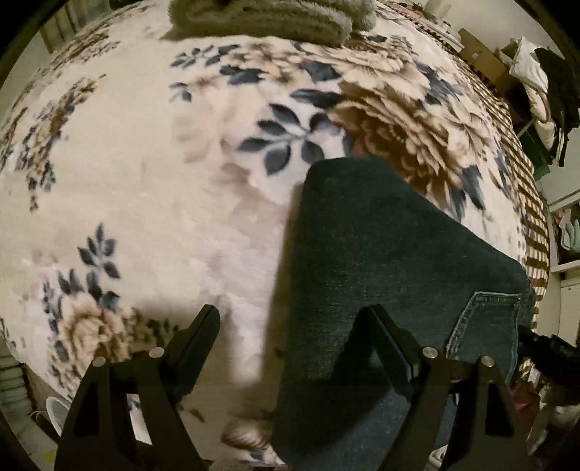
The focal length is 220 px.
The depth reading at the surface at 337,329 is 11 cm.
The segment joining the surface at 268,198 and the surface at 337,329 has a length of 11 cm.
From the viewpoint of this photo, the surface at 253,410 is 13 cm away.
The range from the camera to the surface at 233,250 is 15 cm.
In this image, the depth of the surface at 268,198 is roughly 16 cm.
